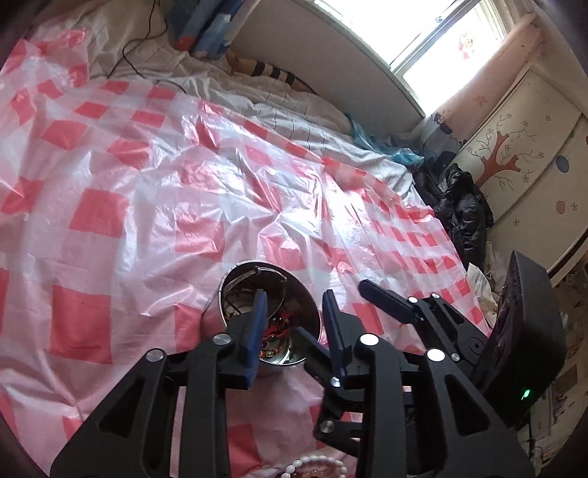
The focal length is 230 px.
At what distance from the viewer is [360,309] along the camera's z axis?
0.989ft

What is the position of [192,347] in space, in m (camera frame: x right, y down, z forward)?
(-0.082, 0.089, 0.158)

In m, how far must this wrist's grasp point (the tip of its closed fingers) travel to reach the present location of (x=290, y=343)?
0.095

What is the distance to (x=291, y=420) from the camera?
0.157 m

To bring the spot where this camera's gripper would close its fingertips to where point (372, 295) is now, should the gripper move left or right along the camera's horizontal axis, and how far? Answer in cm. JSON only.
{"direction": "right", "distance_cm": 6.7}

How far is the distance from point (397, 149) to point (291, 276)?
3.724ft

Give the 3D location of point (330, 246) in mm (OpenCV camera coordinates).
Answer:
(63, 11, 371)

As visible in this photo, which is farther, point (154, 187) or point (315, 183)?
point (315, 183)

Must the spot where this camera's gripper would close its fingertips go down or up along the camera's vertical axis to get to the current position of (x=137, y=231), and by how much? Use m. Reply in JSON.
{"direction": "up", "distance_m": 0.042}

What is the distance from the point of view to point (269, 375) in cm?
18.2

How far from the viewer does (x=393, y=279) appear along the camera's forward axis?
1.400 ft

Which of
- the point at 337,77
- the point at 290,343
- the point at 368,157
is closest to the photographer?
the point at 290,343

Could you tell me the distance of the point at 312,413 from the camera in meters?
0.169

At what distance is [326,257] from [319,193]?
0.159m

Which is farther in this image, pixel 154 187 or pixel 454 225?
pixel 454 225

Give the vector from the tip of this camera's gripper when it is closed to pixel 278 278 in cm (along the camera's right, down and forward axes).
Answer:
(-1.3, 0.3, 9.1)

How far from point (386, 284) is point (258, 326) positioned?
319mm

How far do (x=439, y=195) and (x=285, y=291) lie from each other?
1.035m

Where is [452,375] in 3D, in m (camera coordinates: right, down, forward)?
(0.057, 0.048, 0.054)

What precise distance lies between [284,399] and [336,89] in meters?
1.142

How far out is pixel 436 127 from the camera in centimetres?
100.1

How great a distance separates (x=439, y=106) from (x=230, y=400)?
1.529m

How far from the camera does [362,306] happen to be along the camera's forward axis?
0.310m

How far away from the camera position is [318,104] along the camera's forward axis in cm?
82.4

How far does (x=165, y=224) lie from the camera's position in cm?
20.7

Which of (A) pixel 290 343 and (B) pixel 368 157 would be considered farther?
(B) pixel 368 157

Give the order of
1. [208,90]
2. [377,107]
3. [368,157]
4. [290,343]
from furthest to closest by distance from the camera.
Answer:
[377,107] → [368,157] → [208,90] → [290,343]
